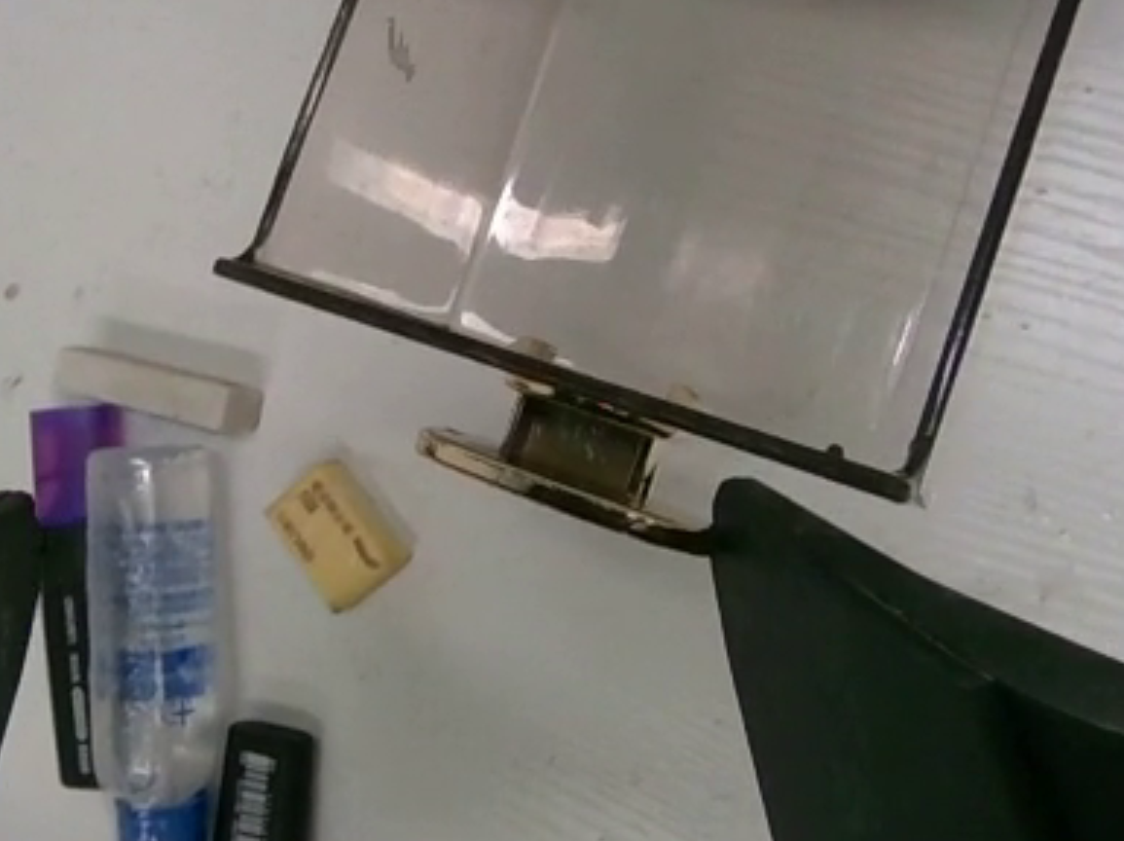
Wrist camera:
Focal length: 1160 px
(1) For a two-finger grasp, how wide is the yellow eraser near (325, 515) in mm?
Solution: 23 mm.
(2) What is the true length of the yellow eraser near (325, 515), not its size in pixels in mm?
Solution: 33 mm.
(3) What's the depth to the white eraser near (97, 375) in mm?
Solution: 309 mm.
